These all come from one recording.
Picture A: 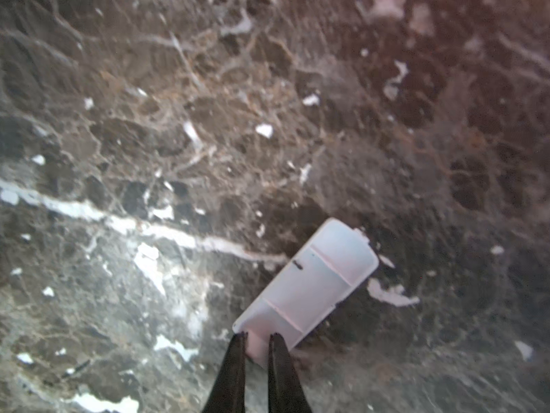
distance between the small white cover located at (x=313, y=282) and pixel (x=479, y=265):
0.066 meters.
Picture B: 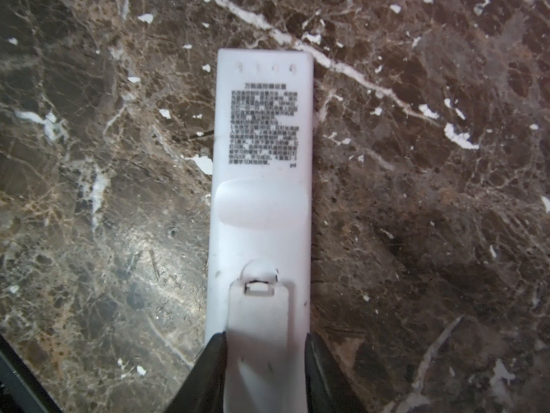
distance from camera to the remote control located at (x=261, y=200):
0.106 meters.
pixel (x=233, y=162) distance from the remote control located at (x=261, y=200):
0.021 meters.
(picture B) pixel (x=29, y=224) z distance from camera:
0.118 meters.
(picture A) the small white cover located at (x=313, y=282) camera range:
0.093 meters.
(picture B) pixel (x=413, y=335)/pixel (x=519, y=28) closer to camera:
Pixel (x=413, y=335).
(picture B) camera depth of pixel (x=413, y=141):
0.134 meters.
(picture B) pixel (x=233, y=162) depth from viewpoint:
0.108 meters.
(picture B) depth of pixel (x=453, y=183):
0.133 meters.
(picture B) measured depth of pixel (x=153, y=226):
0.122 meters.
